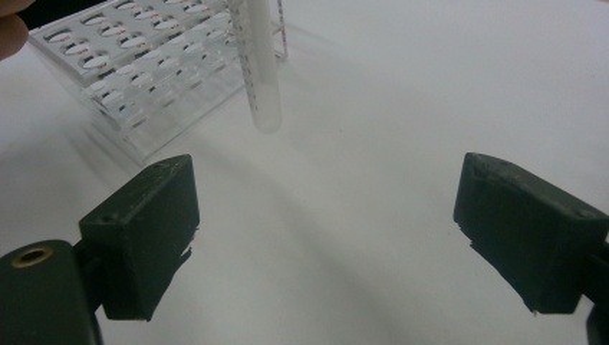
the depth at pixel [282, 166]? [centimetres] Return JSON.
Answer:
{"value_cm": 20.7}
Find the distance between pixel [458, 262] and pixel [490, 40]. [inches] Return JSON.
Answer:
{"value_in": 8.5}
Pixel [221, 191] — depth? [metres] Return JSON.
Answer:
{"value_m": 0.198}
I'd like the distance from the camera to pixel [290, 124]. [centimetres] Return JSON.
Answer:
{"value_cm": 23.0}
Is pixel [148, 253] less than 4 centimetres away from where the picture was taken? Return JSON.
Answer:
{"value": false}
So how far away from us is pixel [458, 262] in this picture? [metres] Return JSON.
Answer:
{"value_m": 0.159}
